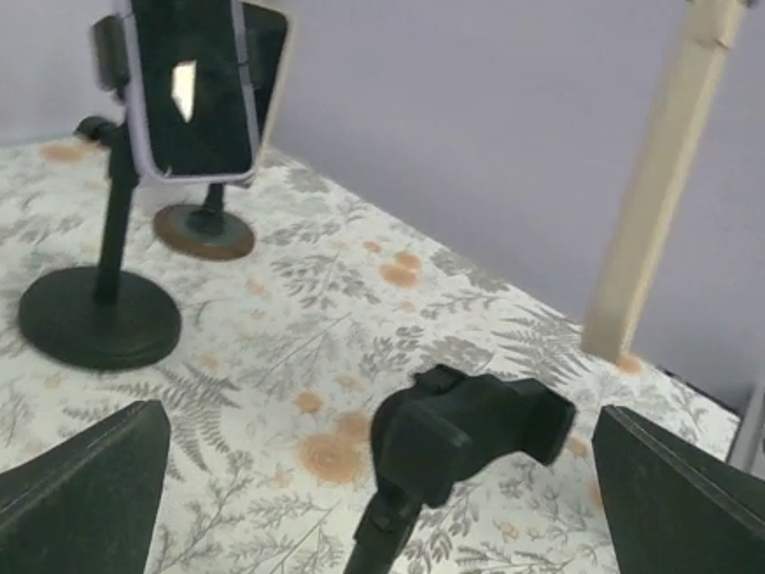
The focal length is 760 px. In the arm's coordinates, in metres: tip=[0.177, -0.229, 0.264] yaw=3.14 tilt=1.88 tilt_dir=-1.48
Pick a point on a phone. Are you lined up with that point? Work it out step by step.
Phone: at (188, 90)
Going straight down, the gripper lands: below the picture
Offset right in the picture ≈ -0.106 m
Offset up in the picture ≈ 0.314 m
Picture right, in the arm's axes = (cos(yaw), sin(yaw)) = (cos(3.14), sin(3.14)) = (-1.000, 0.002)
Picture up, in the arm's axes = (-sin(yaw), cos(yaw)) = (-0.002, -1.000)
Move = offset right × picture right + offset up × picture up = -0.106 × (-1.000, 0.002) + 0.314 × (-0.002, -1.000) = (0.105, -0.314) m
New position = tip + move = (0.177, -0.229) + (0.105, -0.314) = (0.282, -0.543) m
Distance to move = √(0.105² + (-0.314)²) = 0.331 m
Lined up (within 0.02 m)? 0.331 ≥ 0.02, so no
